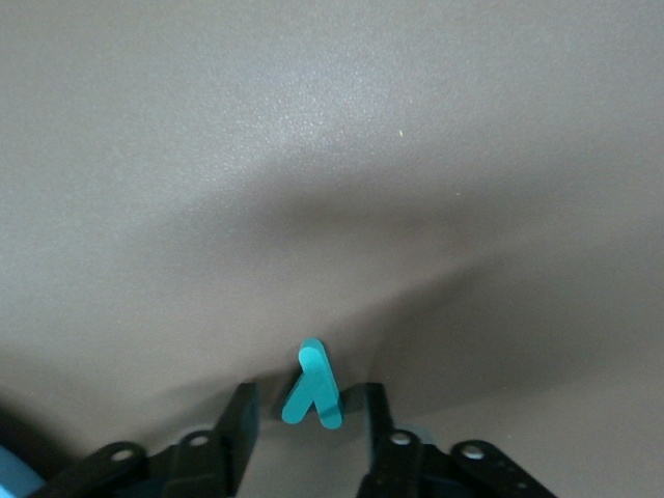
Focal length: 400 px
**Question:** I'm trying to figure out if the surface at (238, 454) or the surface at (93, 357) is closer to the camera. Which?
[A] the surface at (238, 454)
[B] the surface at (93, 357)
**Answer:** A

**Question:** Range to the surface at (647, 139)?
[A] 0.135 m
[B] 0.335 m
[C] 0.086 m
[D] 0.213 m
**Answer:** A

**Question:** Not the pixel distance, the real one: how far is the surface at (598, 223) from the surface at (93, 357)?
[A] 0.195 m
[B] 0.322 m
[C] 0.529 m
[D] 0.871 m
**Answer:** A

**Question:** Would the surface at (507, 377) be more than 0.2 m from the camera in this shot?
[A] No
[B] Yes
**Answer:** A

